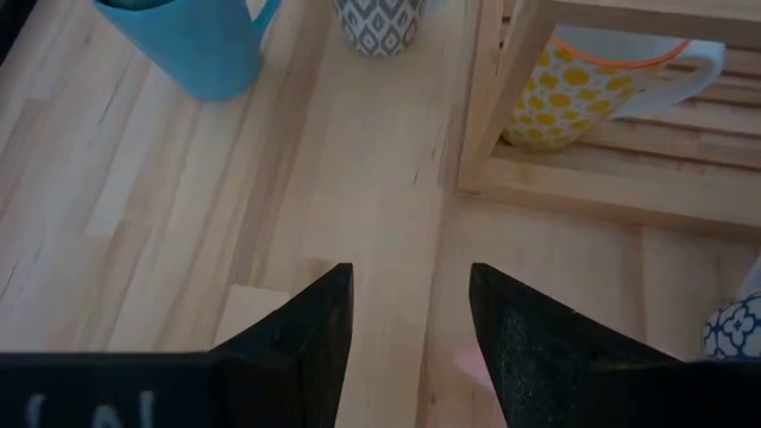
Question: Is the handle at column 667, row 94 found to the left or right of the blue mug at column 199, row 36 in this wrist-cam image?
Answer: Right.

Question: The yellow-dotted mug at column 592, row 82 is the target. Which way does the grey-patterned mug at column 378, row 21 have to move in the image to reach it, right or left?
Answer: Right.

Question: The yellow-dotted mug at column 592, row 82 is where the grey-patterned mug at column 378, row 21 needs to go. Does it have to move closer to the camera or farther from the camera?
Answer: Closer.

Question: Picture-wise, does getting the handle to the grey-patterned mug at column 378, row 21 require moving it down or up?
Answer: Up.

